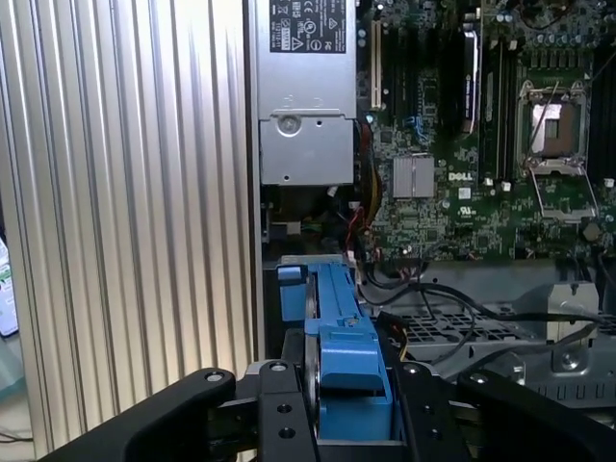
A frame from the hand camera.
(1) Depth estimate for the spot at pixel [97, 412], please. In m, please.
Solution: Around 0.440 m
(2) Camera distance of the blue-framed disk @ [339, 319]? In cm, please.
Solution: Around 15.4 cm
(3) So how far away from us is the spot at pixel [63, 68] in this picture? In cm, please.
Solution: Around 39.8 cm
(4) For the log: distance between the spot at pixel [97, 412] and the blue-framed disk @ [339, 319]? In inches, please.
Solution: Around 16.6 in
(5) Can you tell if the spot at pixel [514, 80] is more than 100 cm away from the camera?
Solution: No
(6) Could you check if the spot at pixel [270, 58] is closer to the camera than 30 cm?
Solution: Yes
